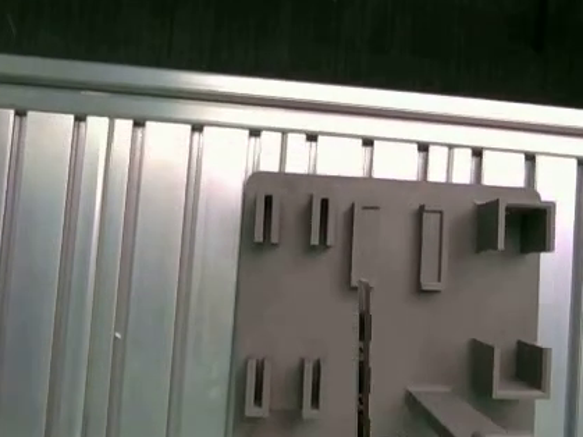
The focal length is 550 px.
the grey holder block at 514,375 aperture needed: 4.9 cm
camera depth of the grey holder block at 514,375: 37.6 cm
